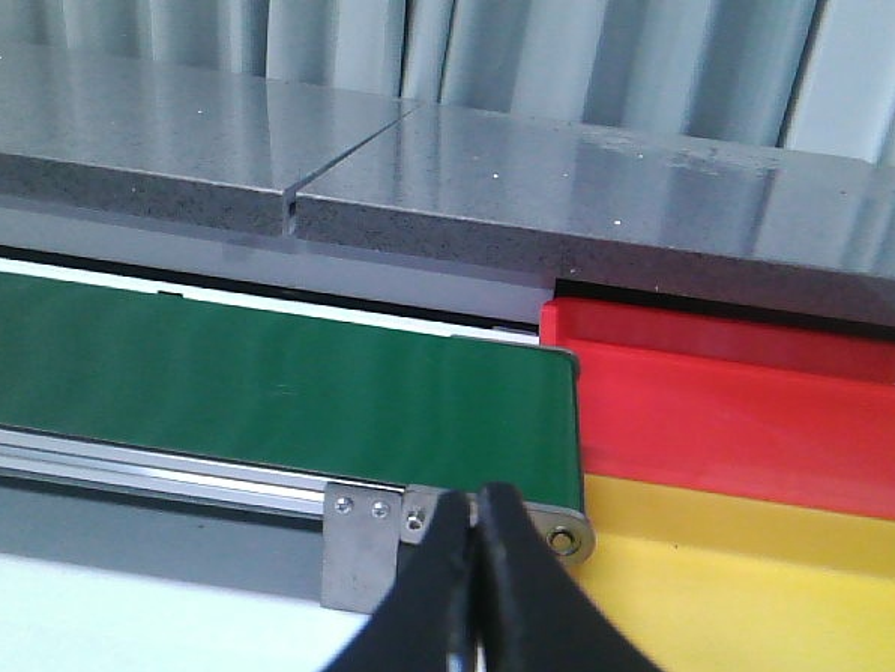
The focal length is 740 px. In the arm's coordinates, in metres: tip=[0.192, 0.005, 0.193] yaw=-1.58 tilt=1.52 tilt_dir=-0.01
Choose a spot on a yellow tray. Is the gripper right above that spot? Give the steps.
Yellow tray: at (775, 603)
Where the gripper would land: below the picture
Error right in the picture ~ 0.162 m
Error up in the picture ~ 0.193 m
Picture right, in the arm's axes = (cos(yaw), sin(yaw)) = (cos(-1.58), sin(-1.58)) = (-0.009, -1.000)
Picture up, in the arm's axes = (-sin(yaw), cos(yaw)) = (1.000, -0.009)
Move = error right * picture right + error up * picture up = 0.162 * (-0.009, -1.000) + 0.193 * (1.000, -0.009) = (0.192, -0.164) m
Goal = tip + move = (0.192, 0.005) + (0.192, -0.164) = (0.384, -0.159) m
Distance to move = sqrt(0.192**2 + (-0.164)**2) = 0.253 m
Lined up (within 0.02 m)? 0.253 >= 0.02, so no
